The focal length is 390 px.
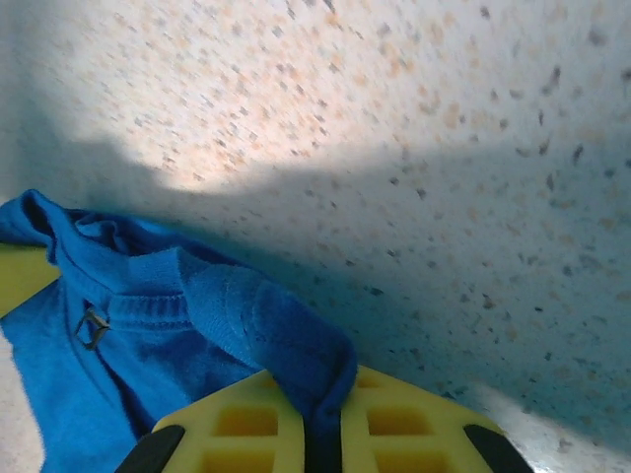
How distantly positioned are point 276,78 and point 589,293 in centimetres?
10.6

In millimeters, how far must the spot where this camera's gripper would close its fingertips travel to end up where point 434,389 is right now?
33

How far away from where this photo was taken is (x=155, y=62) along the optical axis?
0.538ft

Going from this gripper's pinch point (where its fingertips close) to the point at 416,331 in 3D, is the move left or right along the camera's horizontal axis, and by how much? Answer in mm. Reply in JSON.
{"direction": "right", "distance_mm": 26}

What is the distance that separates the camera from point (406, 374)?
0.11 meters

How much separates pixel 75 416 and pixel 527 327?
208mm

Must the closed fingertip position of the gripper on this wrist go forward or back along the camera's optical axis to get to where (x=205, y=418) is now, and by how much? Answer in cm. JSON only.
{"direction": "back", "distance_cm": 2.7}

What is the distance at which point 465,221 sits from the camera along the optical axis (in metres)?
0.10

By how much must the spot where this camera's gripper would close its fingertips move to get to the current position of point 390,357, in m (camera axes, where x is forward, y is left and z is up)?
(0.018, -0.020, 0.001)

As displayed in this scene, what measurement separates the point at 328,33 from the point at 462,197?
0.06 metres

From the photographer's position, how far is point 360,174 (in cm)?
11.1

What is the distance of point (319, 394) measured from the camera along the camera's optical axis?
7.4 cm

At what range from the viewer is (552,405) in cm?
8.8

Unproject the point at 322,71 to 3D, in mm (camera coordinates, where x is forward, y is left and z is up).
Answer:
(115, -2, 51)

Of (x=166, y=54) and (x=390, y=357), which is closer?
(x=390, y=357)

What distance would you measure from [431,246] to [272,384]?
0.173ft

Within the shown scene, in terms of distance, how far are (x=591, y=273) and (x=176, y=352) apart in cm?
12.8

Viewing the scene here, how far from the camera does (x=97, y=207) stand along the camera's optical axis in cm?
20.8

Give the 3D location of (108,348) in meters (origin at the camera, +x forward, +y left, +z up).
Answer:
(0.162, 0.088, -0.046)

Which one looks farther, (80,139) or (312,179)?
(80,139)

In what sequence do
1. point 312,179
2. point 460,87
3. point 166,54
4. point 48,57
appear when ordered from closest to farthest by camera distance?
point 460,87 < point 312,179 < point 166,54 < point 48,57

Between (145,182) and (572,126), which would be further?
(145,182)

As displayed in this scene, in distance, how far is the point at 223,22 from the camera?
0.14m

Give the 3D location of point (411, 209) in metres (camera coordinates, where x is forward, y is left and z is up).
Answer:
(0.103, -0.025, 0.008)

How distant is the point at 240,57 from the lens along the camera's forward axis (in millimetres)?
135

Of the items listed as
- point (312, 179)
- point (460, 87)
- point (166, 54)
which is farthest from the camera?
point (166, 54)
